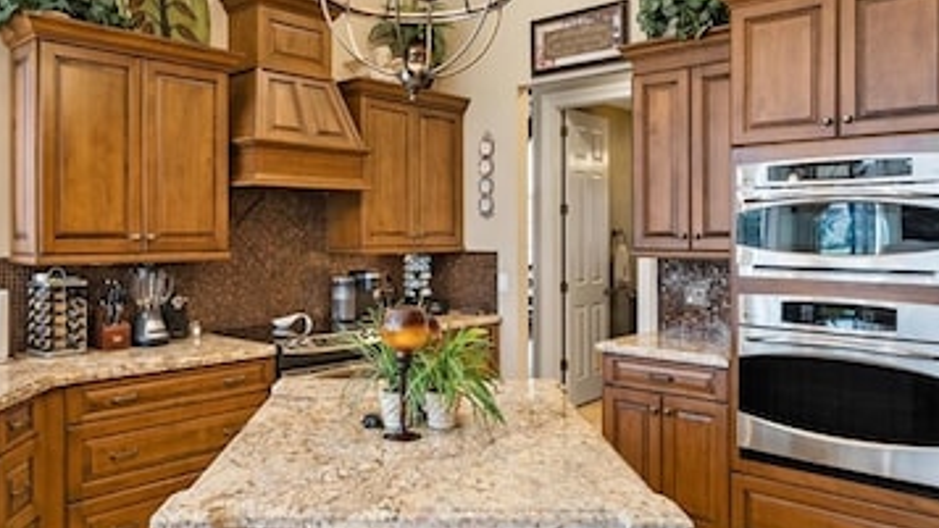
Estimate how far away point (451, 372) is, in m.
2.102
